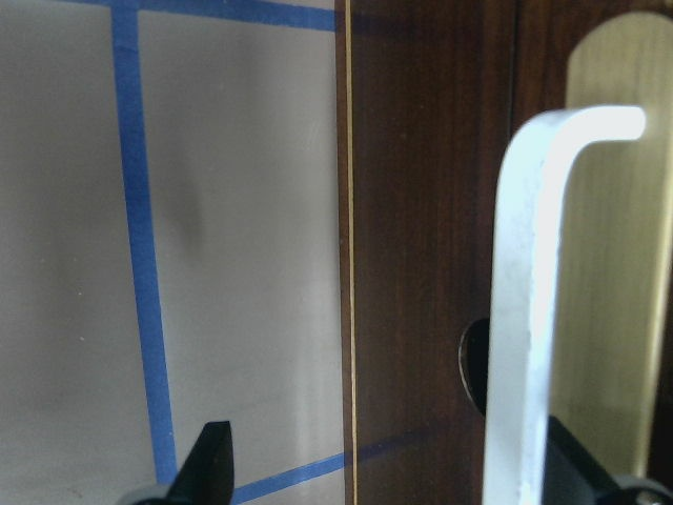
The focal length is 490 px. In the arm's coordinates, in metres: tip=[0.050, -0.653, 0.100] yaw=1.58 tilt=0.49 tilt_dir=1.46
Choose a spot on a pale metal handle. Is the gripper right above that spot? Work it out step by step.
Pale metal handle: pixel (531, 305)
Spot straight below the gripper: (269, 338)
Gap right in the picture: about 0.006 m
Gap up in the picture: about 0.054 m
Picture right, in the arm's axes = (cos(yaw), sin(yaw)) = (cos(1.58), sin(1.58)) = (-0.009, 1.000)
Picture up, in the arm's axes = (-sin(yaw), cos(yaw)) = (-1.000, -0.009)
Move = gap right * picture right + gap up * picture up = 0.006 * (-0.009, 1.000) + 0.054 * (-1.000, -0.009) = (-0.054, 0.006) m
Target = tip + move = (0.050, -0.653) + (-0.054, 0.006) = (-0.004, -0.647) m
Distance to move = sqrt((-0.054)^2 + 0.006^2) = 0.054 m
Lined up (within 0.02 m)? 0.054 >= 0.02, so no
